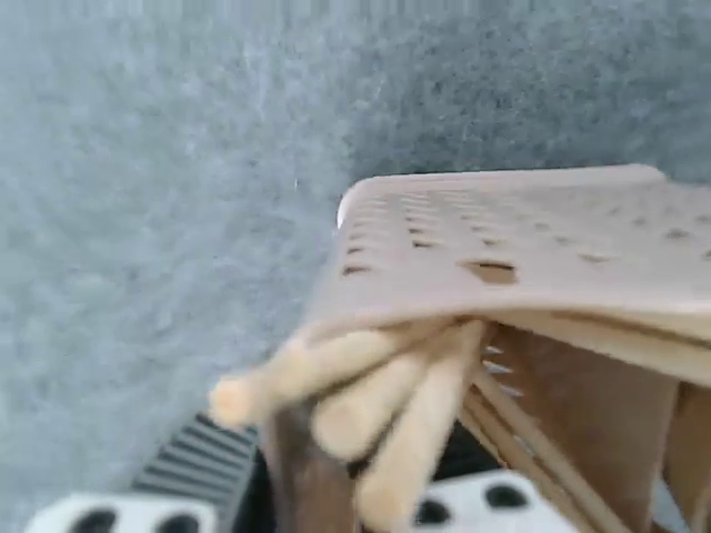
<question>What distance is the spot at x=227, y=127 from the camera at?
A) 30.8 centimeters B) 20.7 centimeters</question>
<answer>B</answer>
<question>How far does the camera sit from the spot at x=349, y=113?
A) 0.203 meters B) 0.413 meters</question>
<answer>A</answer>
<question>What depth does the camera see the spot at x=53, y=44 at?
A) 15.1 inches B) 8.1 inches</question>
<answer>B</answer>
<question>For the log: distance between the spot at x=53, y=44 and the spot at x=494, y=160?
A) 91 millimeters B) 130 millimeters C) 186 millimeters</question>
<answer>C</answer>
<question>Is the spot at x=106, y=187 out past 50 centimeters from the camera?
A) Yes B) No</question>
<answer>B</answer>
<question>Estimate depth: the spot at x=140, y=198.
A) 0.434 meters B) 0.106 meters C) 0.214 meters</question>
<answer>C</answer>
